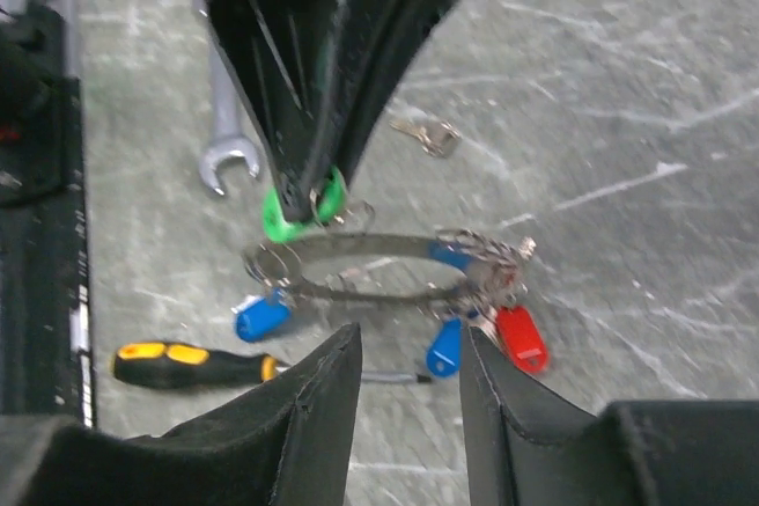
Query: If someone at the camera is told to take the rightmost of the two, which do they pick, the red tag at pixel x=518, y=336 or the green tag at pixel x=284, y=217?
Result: the red tag
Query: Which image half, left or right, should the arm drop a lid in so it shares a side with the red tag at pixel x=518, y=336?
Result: right
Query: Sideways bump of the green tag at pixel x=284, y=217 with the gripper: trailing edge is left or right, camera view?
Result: right
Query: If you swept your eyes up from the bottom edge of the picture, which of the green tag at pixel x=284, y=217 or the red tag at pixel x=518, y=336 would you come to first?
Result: the red tag
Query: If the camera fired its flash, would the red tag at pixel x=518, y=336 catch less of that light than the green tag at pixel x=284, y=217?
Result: yes
